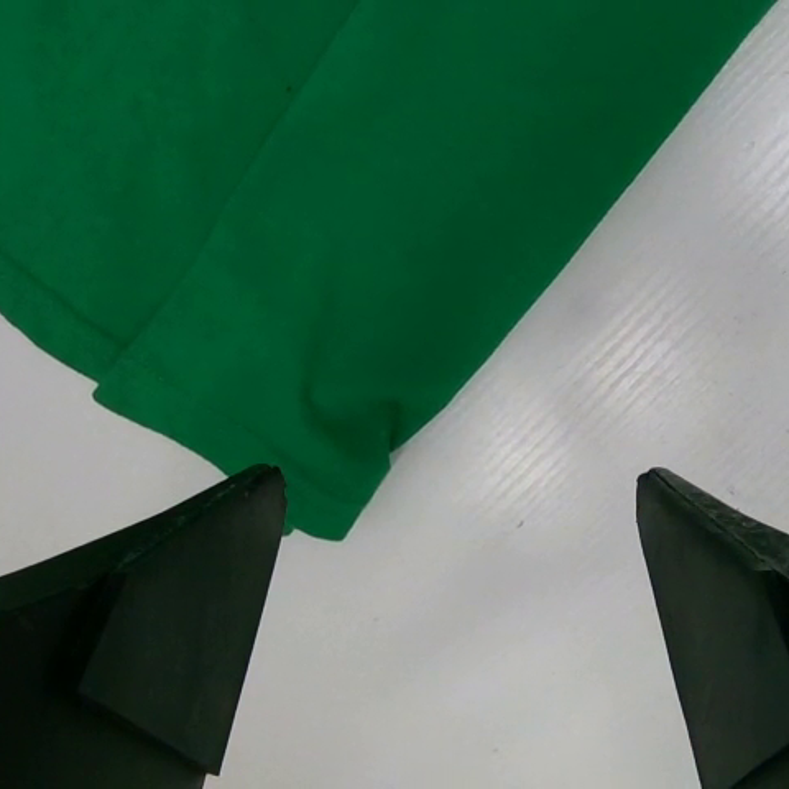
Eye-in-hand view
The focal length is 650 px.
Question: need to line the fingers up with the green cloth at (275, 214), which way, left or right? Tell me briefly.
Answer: That's left.

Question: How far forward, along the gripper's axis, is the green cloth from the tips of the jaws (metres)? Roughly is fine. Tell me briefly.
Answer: The green cloth is 0.10m ahead.

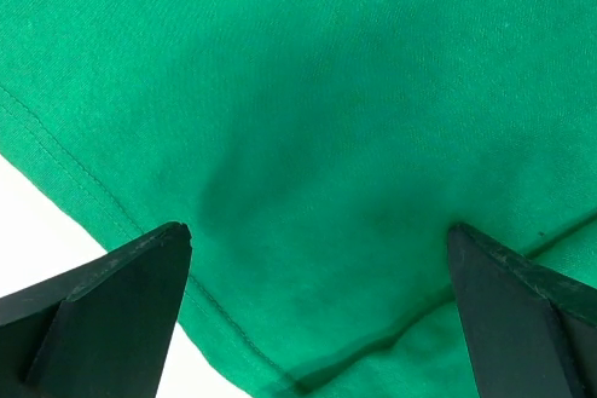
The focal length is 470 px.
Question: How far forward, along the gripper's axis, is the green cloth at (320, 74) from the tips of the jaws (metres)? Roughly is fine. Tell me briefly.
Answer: The green cloth is 0.03m ahead.

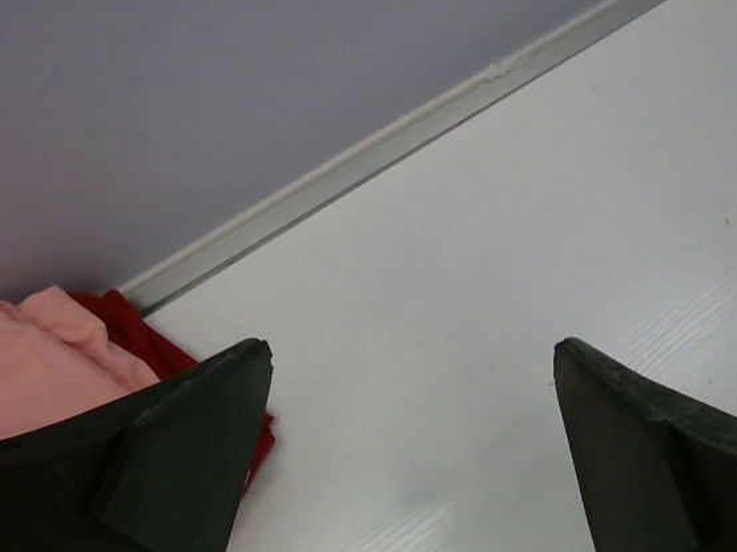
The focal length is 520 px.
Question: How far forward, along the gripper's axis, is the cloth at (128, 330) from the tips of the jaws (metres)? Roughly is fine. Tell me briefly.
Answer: The cloth at (128, 330) is 0.13m ahead.

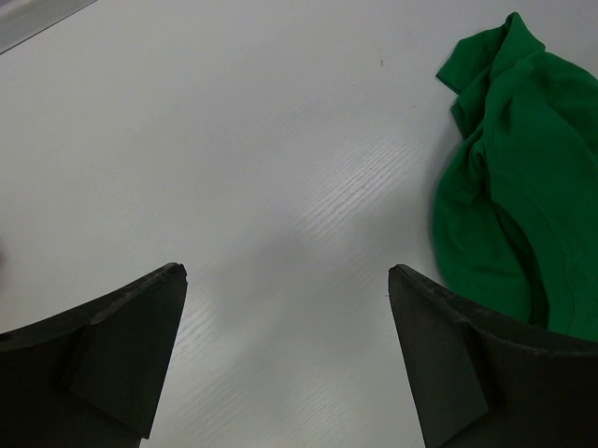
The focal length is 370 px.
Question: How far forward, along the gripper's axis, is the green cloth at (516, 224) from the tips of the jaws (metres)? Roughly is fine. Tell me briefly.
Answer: The green cloth is 0.10m ahead.

